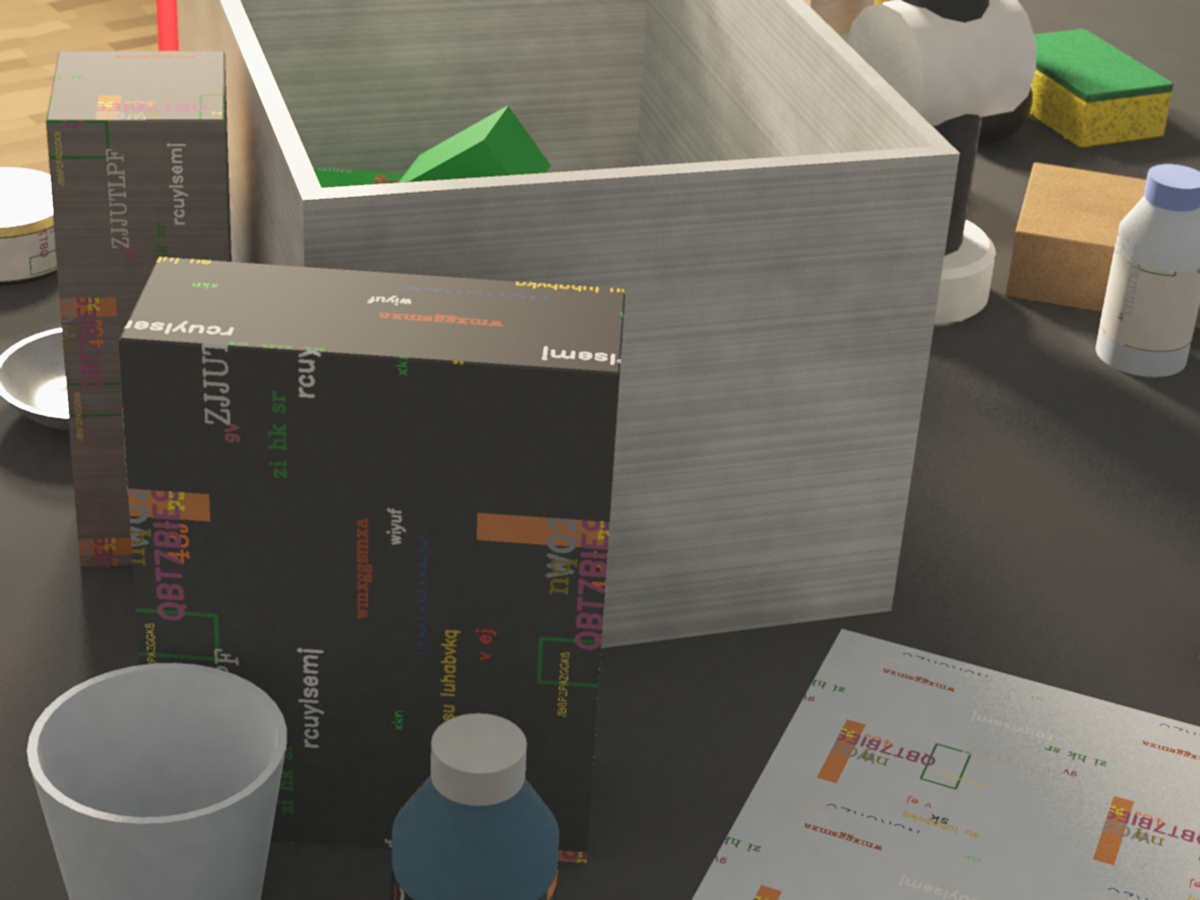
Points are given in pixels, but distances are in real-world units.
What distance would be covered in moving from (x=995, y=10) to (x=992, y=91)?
42mm

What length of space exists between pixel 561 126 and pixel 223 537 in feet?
1.730

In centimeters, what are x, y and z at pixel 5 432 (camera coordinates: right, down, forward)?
(-28.7, -0.8, 108.4)

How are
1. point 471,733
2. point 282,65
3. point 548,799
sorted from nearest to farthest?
point 471,733 < point 548,799 < point 282,65

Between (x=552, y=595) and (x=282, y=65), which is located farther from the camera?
(x=282, y=65)

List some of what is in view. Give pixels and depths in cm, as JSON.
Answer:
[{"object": "box", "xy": [378, 517], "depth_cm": 76.6}]

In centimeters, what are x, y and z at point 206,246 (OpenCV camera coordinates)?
(-16.1, -8.3, 91.7)

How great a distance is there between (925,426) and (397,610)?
0.430m

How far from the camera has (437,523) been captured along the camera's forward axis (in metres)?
0.766

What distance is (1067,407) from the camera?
3.817 ft

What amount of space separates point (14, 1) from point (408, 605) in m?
2.930

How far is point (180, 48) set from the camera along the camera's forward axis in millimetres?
1161

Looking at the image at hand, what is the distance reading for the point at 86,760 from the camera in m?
0.784

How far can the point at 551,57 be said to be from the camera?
122.1 centimetres

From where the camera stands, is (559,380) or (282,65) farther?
(282,65)

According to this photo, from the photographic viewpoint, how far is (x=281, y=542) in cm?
77.3

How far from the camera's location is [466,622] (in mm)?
787

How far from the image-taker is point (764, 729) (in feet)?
3.012
